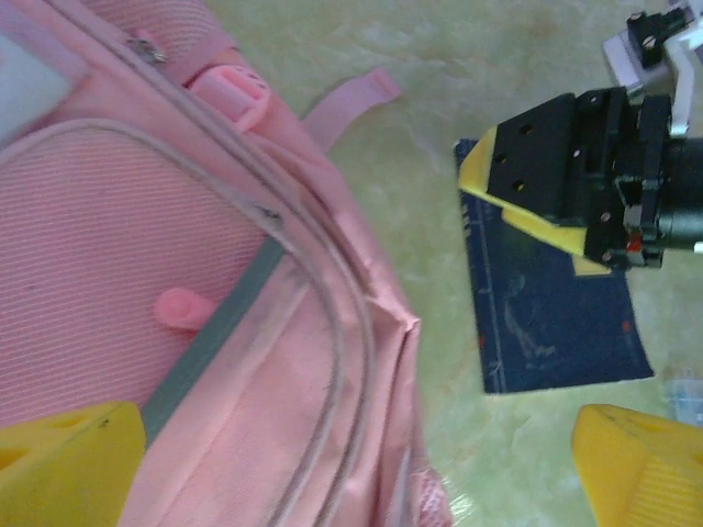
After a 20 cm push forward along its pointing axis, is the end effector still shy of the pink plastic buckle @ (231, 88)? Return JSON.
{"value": false}
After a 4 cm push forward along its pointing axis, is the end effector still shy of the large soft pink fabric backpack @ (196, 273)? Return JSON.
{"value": true}
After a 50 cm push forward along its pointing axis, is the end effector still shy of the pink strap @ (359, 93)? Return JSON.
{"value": false}
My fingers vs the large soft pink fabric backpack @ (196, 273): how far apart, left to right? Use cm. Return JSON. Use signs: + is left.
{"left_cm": 6.2}
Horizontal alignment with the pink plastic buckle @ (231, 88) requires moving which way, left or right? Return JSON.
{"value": "left"}
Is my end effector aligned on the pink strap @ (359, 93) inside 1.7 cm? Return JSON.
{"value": false}
